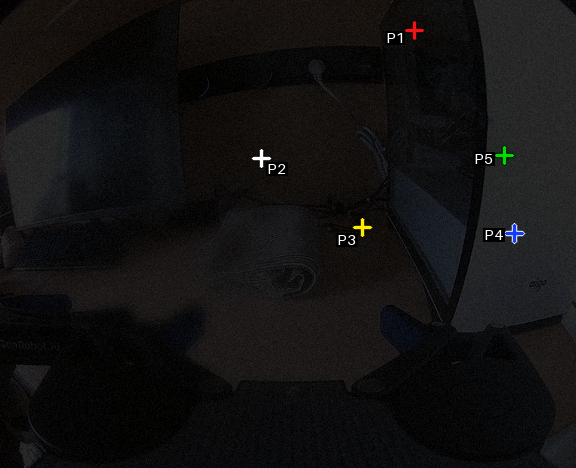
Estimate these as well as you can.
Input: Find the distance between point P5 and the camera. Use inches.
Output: 5.6 inches.
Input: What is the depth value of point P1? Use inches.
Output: 9.7 inches.
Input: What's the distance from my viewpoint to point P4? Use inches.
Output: 6.5 inches.
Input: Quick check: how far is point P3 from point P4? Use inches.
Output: 13.9 inches.
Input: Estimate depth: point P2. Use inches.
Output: 22.8 inches.
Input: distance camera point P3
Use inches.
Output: 20.3 inches.
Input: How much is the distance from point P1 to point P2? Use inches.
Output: 16.5 inches.
